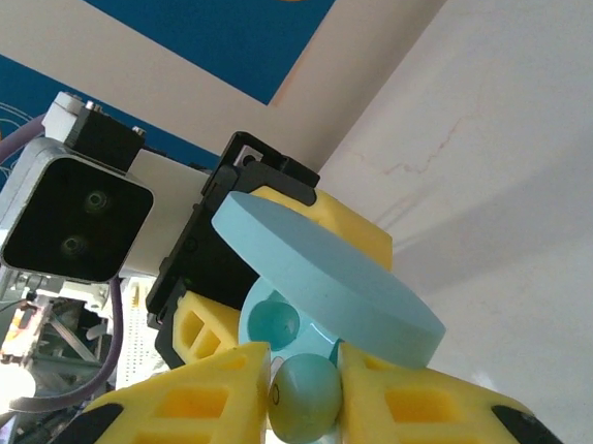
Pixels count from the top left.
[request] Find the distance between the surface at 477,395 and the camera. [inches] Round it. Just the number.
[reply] 3
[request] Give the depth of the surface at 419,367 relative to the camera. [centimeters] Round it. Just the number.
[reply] 8
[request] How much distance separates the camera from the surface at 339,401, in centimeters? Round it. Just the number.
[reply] 8
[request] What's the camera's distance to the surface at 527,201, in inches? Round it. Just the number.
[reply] 16
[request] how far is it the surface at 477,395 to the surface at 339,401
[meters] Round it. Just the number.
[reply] 0.03
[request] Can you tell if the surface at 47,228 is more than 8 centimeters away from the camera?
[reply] yes
